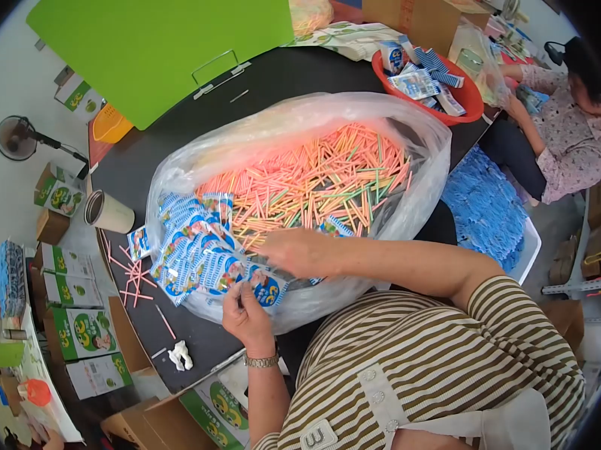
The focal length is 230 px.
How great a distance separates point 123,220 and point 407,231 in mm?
607

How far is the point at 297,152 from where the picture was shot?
0.45 metres

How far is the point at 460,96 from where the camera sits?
416 millimetres

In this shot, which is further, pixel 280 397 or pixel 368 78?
pixel 368 78

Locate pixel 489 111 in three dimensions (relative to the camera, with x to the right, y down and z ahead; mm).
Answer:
(602, -362, 472)

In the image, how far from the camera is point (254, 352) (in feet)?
1.02

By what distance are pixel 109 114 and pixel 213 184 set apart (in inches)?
25.43

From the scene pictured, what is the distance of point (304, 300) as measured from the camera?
37.3 cm

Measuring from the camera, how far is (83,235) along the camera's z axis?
125.6cm

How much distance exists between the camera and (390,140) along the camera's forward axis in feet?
1.46

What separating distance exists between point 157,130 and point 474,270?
83.6 centimetres

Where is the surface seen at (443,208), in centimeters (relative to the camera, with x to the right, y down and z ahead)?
(35.3, -4.2, 49.1)

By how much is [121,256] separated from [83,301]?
1045 mm

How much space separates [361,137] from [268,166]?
204 millimetres

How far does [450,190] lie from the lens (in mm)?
580

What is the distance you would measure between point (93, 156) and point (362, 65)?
3.356ft

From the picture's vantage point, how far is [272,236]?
32.0 cm

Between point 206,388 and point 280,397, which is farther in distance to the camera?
point 206,388

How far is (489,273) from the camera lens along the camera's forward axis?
0.742ft

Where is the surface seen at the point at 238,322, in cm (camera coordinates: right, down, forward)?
(-8.9, 14.2, 30.3)
